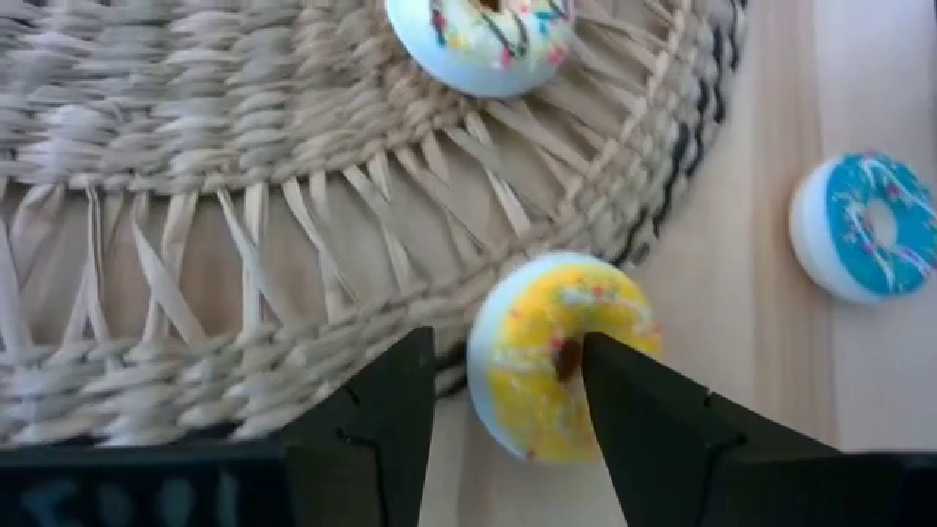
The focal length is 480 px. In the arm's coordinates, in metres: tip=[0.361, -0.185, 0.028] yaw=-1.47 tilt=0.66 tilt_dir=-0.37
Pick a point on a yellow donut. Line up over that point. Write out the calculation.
Yellow donut: pixel (549, 359)
Going straight down, the gripper lands at: (516, 349)
Error right in the picture ≈ 0.004 m
Error up in the picture ≈ -0.002 m
Picture right, in the arm's axes = (cos(yaw), sin(yaw)) = (cos(-1.47), sin(-1.47)) = (0.101, -0.995)
Picture up, in the arm's axes = (-sin(yaw), cos(yaw)) = (0.995, 0.101)
Move = error right * picture right + error up * picture up = 0.004 * (0.101, -0.995) + (-0.002) * (0.995, 0.101) = (-0.002, -0.004) m
New position = tip + move = (0.361, -0.185) + (-0.002, -0.004) = (0.359, -0.189) m
Length of the move = sqrt((-0.002)^2 + (-0.004)^2) = 0.004 m
Lined up to begin with (within 0.02 m)? 0.004 < 0.02, so yes
